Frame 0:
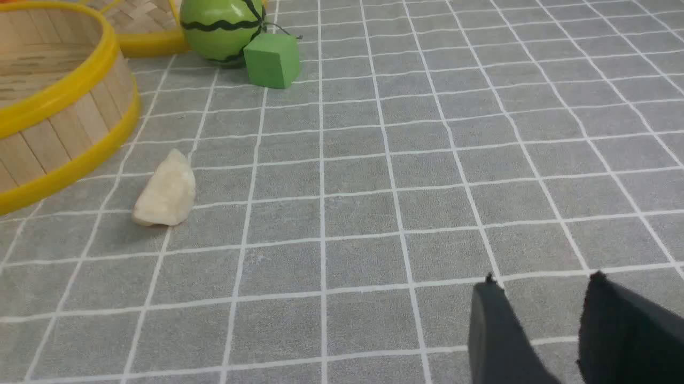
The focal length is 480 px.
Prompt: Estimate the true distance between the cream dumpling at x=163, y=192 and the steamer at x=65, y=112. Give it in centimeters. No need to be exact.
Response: It comes to 9 centimetres.

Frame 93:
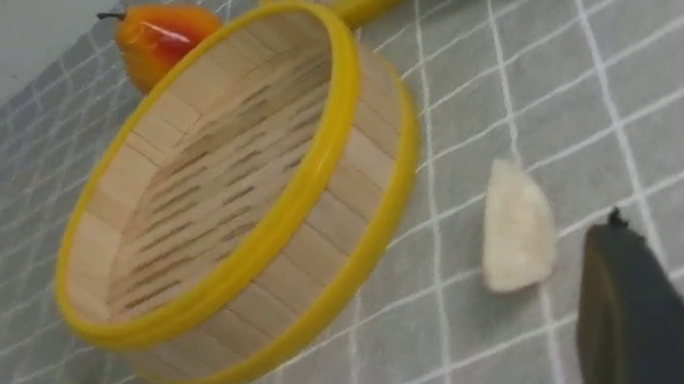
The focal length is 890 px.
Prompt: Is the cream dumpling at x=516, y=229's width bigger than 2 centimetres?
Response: yes

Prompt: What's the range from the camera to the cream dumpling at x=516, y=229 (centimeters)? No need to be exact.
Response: 37 centimetres from the camera.

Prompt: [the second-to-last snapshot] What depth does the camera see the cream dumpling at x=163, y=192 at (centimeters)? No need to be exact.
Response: I'd estimate 31 centimetres.

